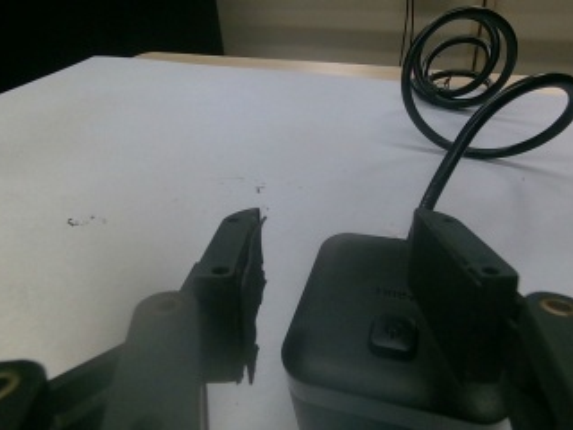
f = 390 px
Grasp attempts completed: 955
Query: Point (144, 65) is how far from the camera? No need to be exact.
Result: 55 cm
Query: what is distance between the black box @ (371, 330) and point (321, 214)
No need to be exact.
Result: 14 cm
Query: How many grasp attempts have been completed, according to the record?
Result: A total of 955 grasp attempts have been completed.
Query: Which is more close to camera, point (550, 104) or point (307, 33)?
Result: point (550, 104)
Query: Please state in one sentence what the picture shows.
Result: The picture shows the two dark jaws of a gripper near a black, rounded device with a cable on a white tabletop.
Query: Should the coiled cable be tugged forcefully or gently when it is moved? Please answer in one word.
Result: Gently
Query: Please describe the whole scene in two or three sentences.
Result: A white work surface with a few dark marks fills most of the view, and a dark area is visible in the upper left corner. In the foreground, two dark gripper jaws are positioned around part of a black, rounded, box-like device with a button on its top. A black cable loops and coils towards the back right of the surface.
Query: Who's farther from the camera here, point (507, 176) or the black box @ (371, 330)?
Result: point (507, 176)
